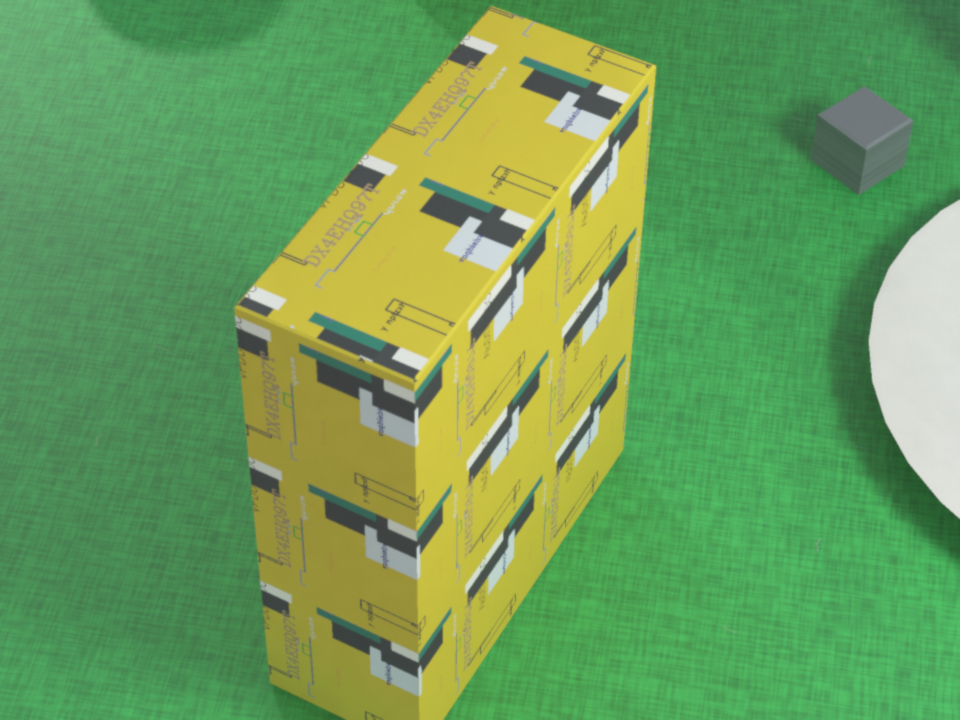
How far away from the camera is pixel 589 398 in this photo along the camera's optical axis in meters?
0.875

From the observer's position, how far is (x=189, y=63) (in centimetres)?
109.6

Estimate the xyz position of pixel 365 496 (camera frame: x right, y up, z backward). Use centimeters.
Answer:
(-3.6, -4.3, -75.6)

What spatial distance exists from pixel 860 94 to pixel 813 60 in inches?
2.51

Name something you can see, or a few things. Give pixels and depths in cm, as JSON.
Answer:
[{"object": "box", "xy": [445, 368], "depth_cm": 72.2}]

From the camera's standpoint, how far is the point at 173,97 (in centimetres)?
108.0

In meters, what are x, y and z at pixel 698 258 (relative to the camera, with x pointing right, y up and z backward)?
(0.092, 0.043, -1.016)

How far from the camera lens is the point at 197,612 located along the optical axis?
0.892 meters

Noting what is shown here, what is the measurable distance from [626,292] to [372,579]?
6.00 inches

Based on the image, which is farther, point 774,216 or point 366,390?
point 774,216

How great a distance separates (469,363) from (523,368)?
5.4 cm

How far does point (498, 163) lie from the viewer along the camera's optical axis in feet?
2.507

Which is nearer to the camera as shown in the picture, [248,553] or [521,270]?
[521,270]

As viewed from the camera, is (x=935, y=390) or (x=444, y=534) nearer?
(x=444, y=534)

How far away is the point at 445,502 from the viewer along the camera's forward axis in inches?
30.31

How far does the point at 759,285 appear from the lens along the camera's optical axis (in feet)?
3.302

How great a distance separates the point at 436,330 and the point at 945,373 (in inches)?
12.41

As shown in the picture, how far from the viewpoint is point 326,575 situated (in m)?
0.800
